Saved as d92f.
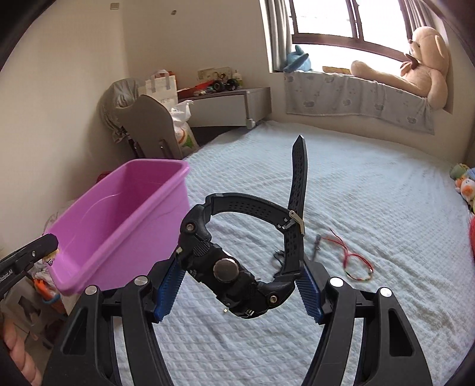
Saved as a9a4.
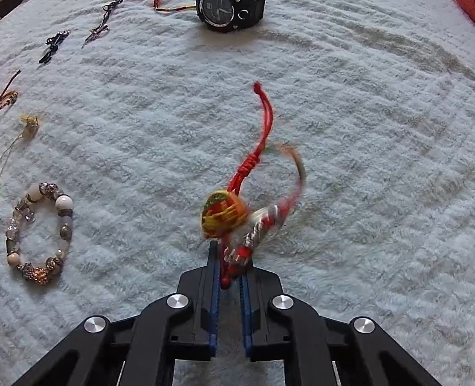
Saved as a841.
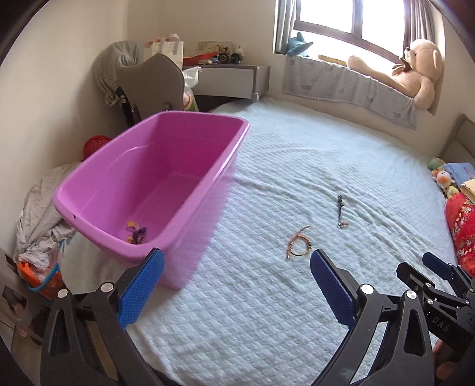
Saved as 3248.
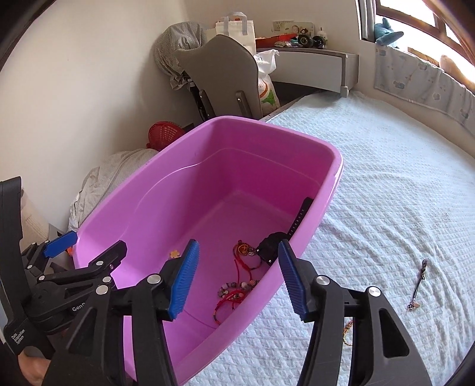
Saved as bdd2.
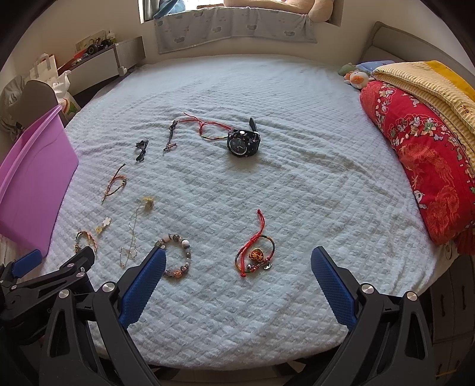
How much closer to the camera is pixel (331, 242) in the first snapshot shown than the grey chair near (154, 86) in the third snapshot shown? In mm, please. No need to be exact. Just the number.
309
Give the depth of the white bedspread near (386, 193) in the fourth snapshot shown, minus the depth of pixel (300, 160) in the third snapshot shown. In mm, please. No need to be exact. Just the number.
-245
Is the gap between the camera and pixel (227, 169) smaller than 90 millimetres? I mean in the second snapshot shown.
no
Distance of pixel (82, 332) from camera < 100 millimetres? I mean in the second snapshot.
yes
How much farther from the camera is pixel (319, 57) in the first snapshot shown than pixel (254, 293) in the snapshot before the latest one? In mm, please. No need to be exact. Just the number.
1039
